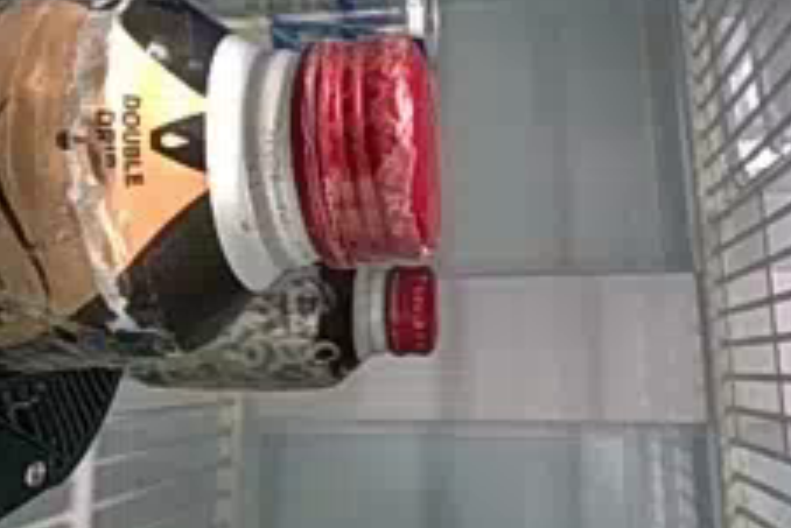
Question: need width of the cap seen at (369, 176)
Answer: 23 mm.

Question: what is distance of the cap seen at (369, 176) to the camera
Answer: 115 mm.

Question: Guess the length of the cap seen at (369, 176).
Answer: 35 mm.

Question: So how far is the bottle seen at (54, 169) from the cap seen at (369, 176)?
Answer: 46 mm.

